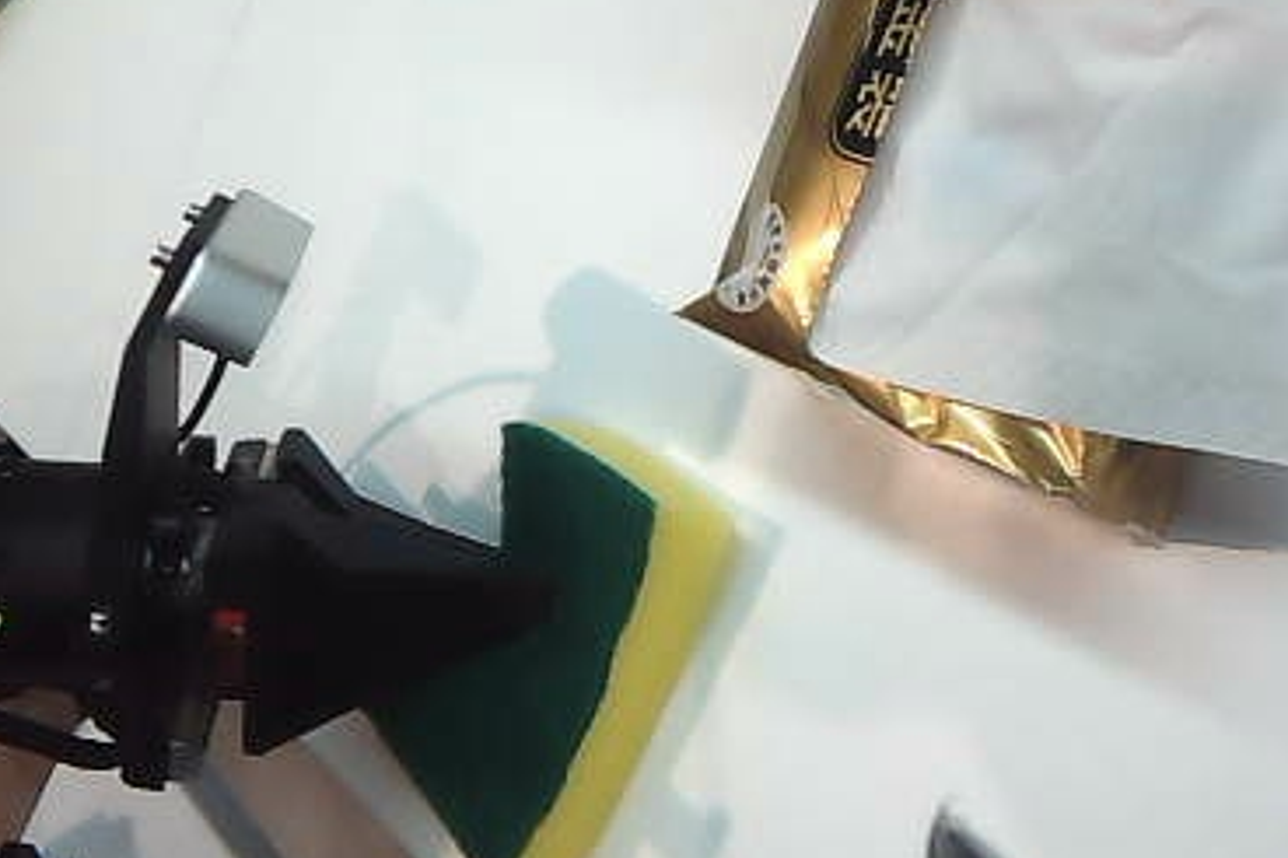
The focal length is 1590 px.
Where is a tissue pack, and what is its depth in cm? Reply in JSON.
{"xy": [1069, 162], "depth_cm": 28.8}
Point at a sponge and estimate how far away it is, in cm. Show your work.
Pixel: (610, 656)
Opposite edges: (455, 847), (644, 452)
Size in pixels = √((644 - 455)² + (847 - 452)²) = 438 px
True size ≈ 11.4 cm
Depth = focal length · true size / size in pixels = 1590 · 11.4 / 438 = 41.4 cm
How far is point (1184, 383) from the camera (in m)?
0.276
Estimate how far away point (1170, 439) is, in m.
0.277
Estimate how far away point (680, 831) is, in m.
0.380
